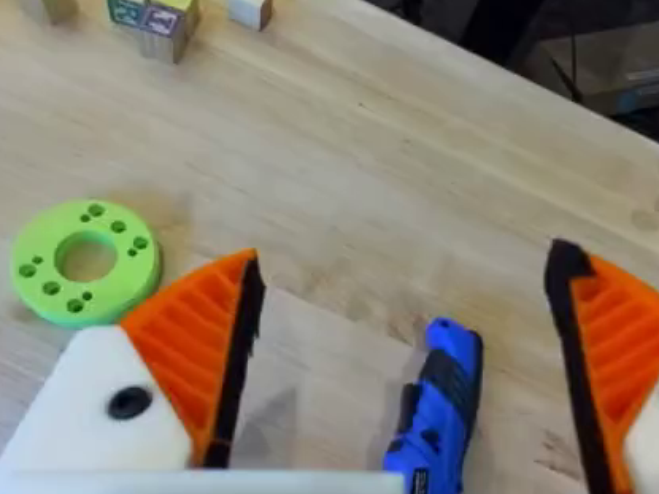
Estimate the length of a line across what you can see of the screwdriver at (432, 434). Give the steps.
True size ≈ 4.8 cm
Edge pixels: (397, 428), (468, 442)
Apparent size = sqrt((468 - 397)^2 + (442 - 428)^2) = 72 px
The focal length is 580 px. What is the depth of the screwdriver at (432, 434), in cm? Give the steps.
Depth = focal length * true size / apparent size = 580 * 4.8 / 72 = 38.7 cm
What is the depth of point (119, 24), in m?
0.490
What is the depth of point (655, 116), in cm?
202.0
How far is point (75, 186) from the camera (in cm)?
42.1
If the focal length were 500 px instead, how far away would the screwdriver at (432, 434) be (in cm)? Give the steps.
Depth = focal length * true size / apparent size = 500 * 4.8 / 72 = 33.3 cm
